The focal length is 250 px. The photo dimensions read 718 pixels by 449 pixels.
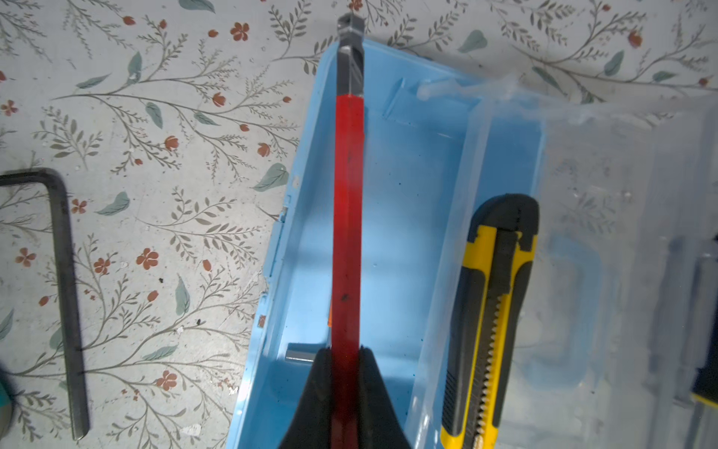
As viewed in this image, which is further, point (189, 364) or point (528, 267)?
point (189, 364)

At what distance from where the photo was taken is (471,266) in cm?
14.2

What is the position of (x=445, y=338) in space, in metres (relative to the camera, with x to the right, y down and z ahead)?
(0.057, 0.064, 0.144)

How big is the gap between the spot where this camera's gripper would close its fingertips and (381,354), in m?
0.15

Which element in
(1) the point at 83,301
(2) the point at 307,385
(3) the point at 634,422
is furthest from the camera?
(3) the point at 634,422

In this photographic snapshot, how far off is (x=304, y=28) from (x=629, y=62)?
1.071ft

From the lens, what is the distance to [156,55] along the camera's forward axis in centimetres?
21.7

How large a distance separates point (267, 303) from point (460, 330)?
0.11 meters

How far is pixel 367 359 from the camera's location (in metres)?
0.08

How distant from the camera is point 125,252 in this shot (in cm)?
21.0

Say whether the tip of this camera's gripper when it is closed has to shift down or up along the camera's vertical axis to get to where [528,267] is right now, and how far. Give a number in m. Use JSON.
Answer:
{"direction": "up", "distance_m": 0.024}

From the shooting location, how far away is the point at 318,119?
0.16 meters

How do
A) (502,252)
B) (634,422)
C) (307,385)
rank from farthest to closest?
(634,422) → (502,252) → (307,385)

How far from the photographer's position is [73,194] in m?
0.21

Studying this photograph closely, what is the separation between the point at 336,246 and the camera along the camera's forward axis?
0.287 feet

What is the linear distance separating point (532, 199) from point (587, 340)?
198 mm

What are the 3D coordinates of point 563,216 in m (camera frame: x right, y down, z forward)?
(0.212, -0.002, 0.244)

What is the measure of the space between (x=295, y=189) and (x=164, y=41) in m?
0.19

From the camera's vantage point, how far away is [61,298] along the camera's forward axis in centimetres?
20.1

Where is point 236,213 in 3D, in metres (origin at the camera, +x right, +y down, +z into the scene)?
(-0.095, -0.004, 0.219)

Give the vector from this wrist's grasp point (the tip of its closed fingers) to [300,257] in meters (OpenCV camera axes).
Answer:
(-0.039, -0.019, 0.124)

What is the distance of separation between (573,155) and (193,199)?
358mm

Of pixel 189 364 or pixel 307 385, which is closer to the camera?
pixel 307 385

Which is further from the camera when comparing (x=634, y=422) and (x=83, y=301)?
(x=634, y=422)

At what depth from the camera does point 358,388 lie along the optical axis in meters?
0.08

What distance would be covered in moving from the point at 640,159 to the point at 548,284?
15.4 cm

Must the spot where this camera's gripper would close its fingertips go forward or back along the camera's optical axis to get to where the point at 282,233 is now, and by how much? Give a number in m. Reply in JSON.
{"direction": "forward", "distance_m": 0.057}
